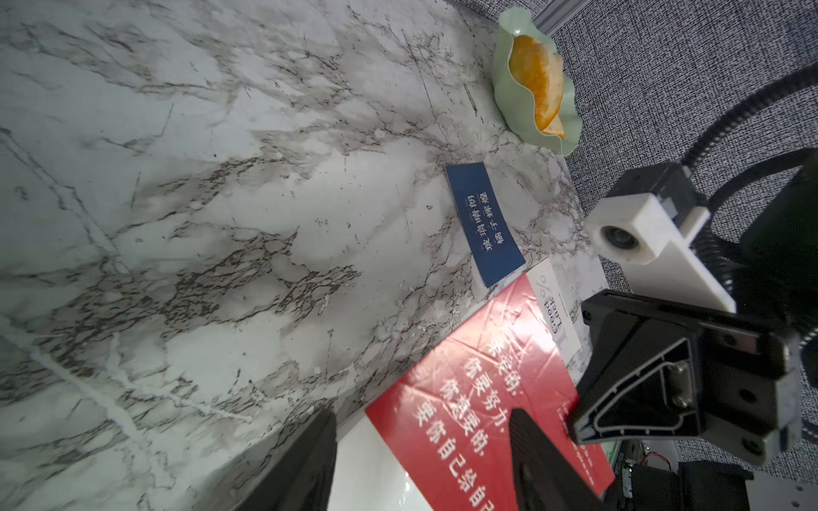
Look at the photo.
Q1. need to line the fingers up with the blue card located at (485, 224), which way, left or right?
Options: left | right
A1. right

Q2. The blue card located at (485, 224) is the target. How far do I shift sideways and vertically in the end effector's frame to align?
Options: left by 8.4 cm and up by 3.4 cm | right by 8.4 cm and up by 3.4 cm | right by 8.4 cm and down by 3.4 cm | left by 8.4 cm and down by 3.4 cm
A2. right by 8.4 cm and down by 3.4 cm

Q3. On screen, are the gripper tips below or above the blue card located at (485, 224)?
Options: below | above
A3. below

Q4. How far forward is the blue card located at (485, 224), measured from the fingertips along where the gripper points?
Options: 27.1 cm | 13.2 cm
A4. 27.1 cm

